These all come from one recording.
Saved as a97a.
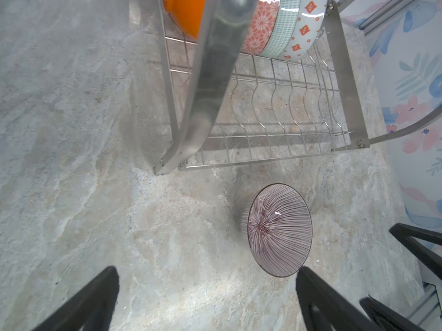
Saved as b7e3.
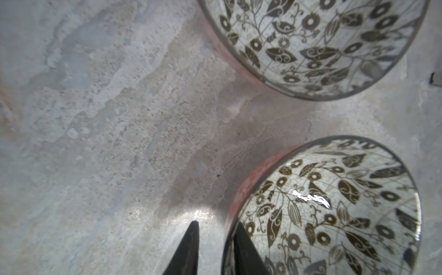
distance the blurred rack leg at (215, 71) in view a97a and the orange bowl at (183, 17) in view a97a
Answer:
Approximately 17cm.
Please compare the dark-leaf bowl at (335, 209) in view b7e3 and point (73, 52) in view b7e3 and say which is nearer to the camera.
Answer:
Point (73, 52) in view b7e3.
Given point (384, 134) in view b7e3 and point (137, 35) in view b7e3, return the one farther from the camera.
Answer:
Point (384, 134) in view b7e3.
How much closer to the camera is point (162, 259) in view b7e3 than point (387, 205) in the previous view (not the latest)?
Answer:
38cm.
